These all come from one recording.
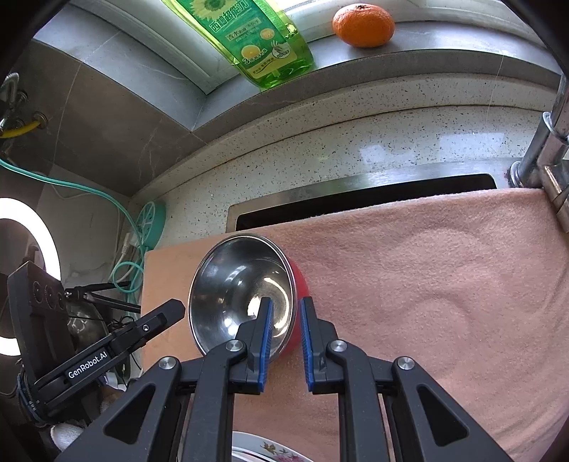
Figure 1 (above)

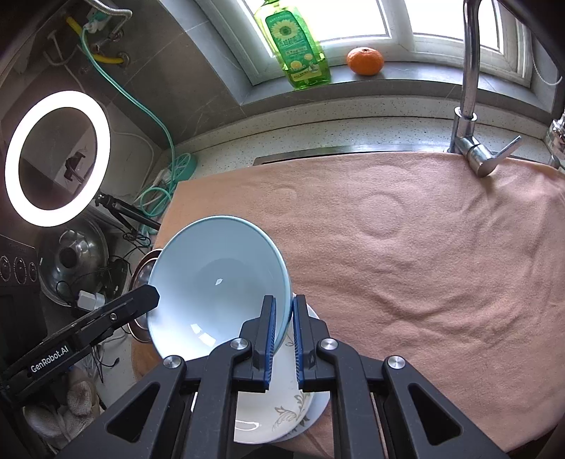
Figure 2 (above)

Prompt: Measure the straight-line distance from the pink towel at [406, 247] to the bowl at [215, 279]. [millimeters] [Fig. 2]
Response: About 207 millimetres apart.

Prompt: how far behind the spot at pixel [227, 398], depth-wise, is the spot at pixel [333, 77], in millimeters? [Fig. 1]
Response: by 148 millimetres

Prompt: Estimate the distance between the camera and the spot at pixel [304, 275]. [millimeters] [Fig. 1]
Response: Its depth is about 198 millimetres.

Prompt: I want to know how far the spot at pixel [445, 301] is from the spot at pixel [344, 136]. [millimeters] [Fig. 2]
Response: approx 344 millimetres

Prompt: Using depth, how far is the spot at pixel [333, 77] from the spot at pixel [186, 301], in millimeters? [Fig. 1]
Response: Straight line: 348 millimetres.

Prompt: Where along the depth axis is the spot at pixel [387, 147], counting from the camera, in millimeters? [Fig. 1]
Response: 223 millimetres or so.

